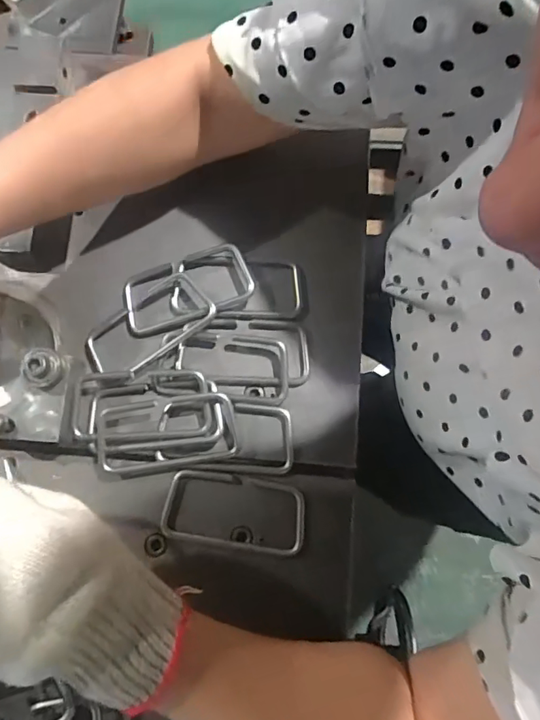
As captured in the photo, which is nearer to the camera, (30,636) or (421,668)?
(30,636)

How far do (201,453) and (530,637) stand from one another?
0.235 m

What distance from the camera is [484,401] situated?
316 millimetres

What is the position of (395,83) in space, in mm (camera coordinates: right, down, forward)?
(75, -167, 295)

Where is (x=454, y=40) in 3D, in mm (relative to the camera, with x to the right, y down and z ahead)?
(97, -167, 256)

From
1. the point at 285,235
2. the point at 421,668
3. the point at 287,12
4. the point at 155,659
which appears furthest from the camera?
the point at 285,235

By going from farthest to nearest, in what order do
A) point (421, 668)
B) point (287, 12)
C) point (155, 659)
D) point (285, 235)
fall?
point (285, 235), point (421, 668), point (287, 12), point (155, 659)

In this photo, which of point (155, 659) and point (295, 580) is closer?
point (155, 659)

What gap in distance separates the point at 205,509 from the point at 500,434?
0.213m

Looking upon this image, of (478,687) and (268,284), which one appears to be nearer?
(478,687)

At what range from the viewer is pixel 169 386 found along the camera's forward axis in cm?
38.6

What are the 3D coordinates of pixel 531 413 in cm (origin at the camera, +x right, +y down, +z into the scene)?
(14.0, 2.8, 26.2)

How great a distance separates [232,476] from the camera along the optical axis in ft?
1.233

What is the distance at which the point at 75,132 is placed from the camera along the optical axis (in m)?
0.328

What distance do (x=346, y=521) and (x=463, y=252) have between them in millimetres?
209

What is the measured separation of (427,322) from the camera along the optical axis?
0.373 meters

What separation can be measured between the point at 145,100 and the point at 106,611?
0.322 m

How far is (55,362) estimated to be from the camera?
1.173 feet

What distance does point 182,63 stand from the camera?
34.9cm

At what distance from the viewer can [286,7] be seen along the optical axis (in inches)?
11.83

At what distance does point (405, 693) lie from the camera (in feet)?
1.029

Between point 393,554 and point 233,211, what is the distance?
1036 mm
